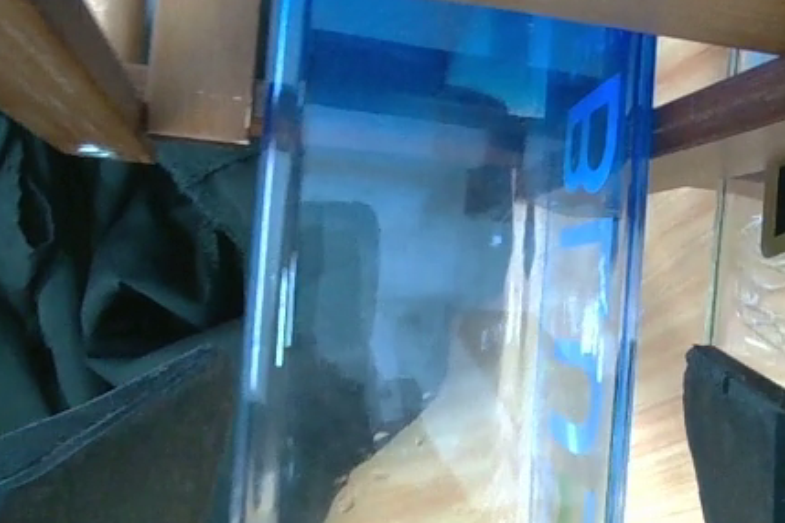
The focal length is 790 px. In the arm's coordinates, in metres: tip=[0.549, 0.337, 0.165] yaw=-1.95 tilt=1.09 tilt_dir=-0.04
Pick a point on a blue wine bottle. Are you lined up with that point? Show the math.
Blue wine bottle: pixel (452, 236)
Where the gripper would land if lowered straight down: (457, 371)
Offset right in the image: about 0.016 m
Offset up in the image: about 0.022 m
Image right, in the arm's axes = (cos(yaw), sin(yaw)) = (cos(-1.95), sin(-1.95)) = (-0.370, -0.929)
Image up, in the arm's axes = (-sin(yaw), cos(yaw)) = (0.929, -0.370)
Move = offset right * image right + offset up * image up = 0.016 * (-0.370, -0.929) + 0.022 * (0.929, -0.370) = (0.015, -0.023) m
Goal = tip + move = (0.549, 0.337) + (0.015, -0.023) = (0.564, 0.314) m
Distance to move = sqrt(0.015^2 + (-0.023)^2) = 0.027 m
Lined up (within 0.02 m)? 0.027 >= 0.02, so no
